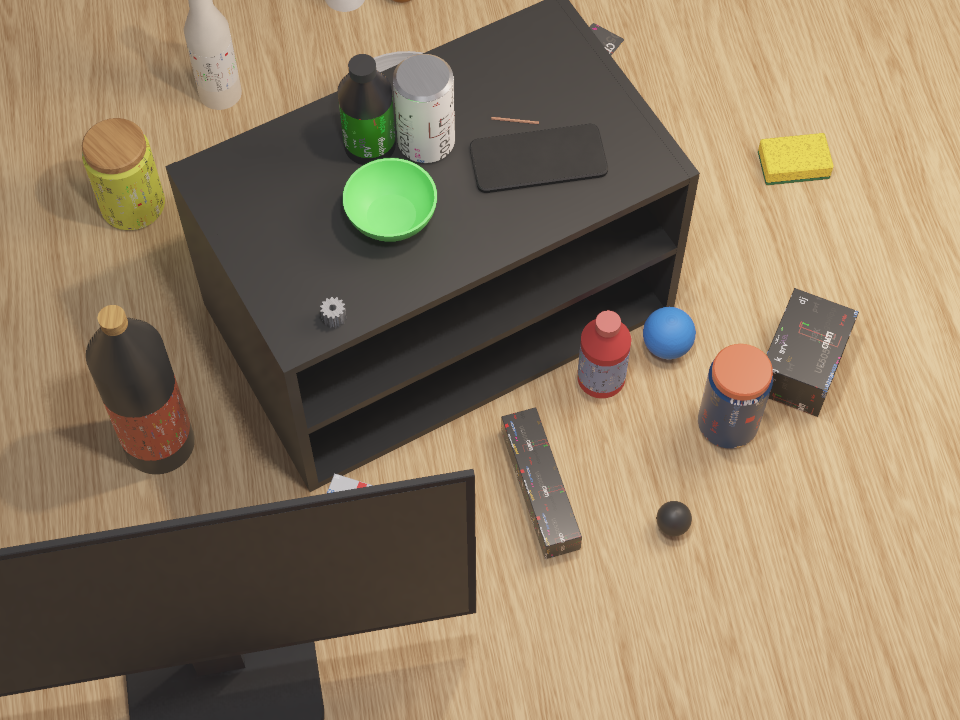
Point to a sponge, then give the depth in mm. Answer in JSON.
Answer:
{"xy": [795, 159], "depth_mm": 2291}

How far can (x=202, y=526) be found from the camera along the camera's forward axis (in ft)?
5.213

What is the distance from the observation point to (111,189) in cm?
218.4

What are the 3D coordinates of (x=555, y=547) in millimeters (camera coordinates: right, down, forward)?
(90, 222, 2021)

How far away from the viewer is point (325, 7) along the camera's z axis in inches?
96.75

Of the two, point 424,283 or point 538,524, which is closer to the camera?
point 424,283

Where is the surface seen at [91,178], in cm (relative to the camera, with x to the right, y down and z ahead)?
(-49.8, -23.3, 218.5)

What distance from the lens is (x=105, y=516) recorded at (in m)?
2.074

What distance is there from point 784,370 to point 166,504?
774mm

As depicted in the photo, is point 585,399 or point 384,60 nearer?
point 585,399

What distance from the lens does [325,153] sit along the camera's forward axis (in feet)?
6.417

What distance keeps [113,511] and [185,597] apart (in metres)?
0.382

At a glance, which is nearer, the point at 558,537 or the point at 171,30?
the point at 558,537

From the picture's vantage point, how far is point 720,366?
2010 millimetres

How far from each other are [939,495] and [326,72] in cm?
101.6

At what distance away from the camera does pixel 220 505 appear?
2.081m

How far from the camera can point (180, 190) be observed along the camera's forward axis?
193.1cm

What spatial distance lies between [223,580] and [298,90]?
903mm
